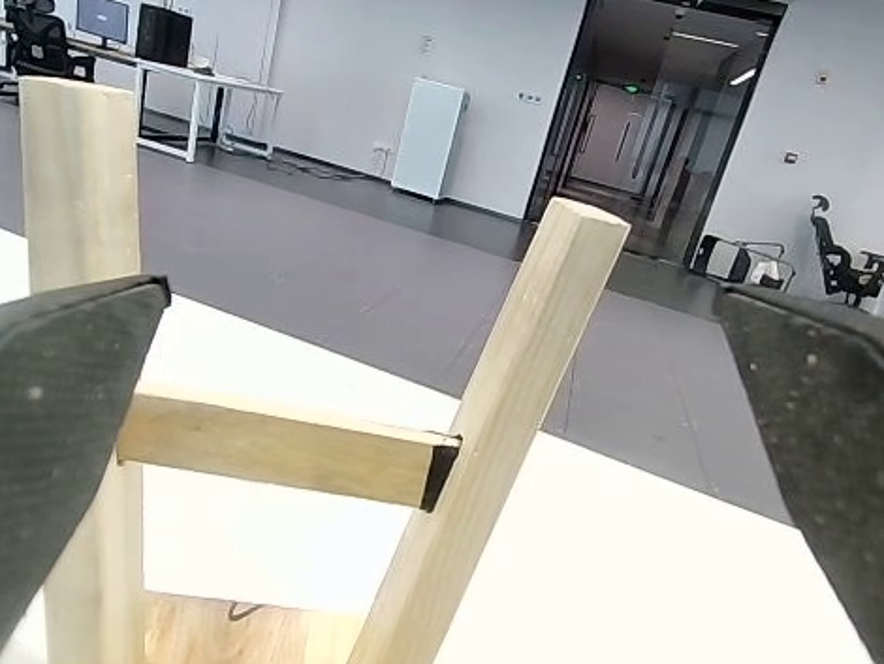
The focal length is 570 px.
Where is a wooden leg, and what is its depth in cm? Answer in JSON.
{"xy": [576, 243], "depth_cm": 18.0}
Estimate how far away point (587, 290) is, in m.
0.184
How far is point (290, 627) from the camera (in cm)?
25.0
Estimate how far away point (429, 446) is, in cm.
19.6
